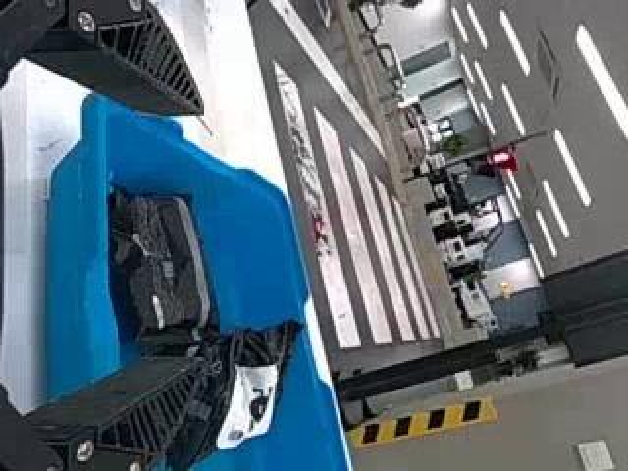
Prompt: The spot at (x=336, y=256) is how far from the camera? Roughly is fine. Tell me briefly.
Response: Maybe 3.2 meters.

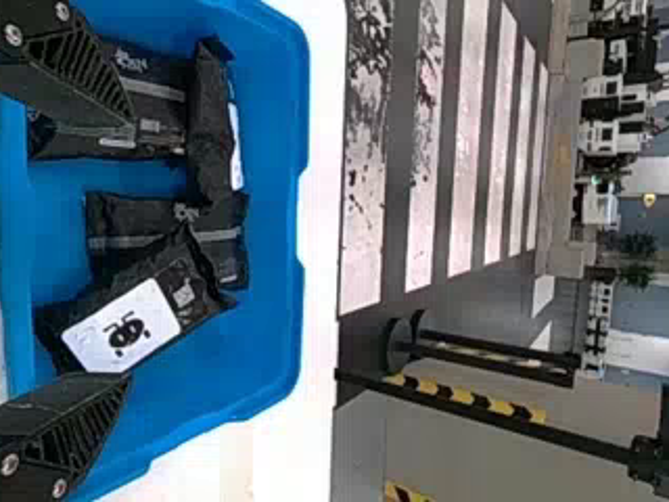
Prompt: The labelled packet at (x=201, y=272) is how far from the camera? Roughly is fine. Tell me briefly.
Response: Maybe 0.3 meters.

